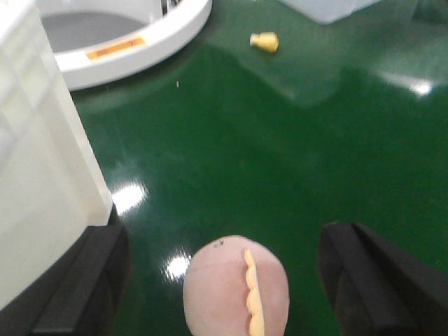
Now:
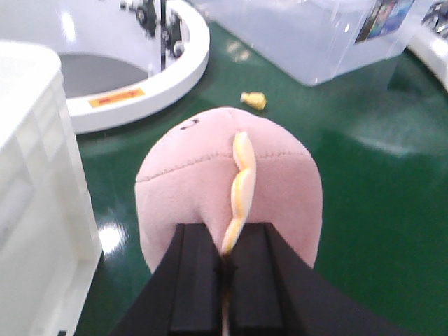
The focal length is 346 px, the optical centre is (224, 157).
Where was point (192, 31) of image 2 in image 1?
out of view
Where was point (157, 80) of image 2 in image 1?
[157, 28]
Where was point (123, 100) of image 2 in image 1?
[123, 49]
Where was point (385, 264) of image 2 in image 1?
[417, 203]
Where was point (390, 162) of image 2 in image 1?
[419, 97]
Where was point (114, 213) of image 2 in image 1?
[123, 166]
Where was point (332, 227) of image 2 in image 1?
[357, 168]
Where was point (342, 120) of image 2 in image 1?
[363, 56]
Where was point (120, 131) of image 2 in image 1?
[123, 84]
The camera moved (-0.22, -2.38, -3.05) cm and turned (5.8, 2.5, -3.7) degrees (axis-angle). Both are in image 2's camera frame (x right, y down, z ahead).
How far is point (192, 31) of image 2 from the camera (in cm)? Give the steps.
In image 1: out of view, so can't triangulate
Estimated depth: about 70.5 cm
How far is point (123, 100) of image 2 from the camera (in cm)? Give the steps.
In image 1: (123, 49)
Lens distortion: small
With the camera's turn undone = (123, 49) rotated by (-5.8, -2.5, 3.7) degrees = (115, 79)
Parallax in y = 79 - 100 = -21 px
Pixels from centre = 79 - 157 = -78 px
Depth = (focal length * move down - pixels from centre * move ahead) / parallax = (346 * (-2.38) - (-78) * (-3.05)) / (-21) = (-823.48 - 237.9) / (-21) = -1061.38 / (-21) = 50.5 cm
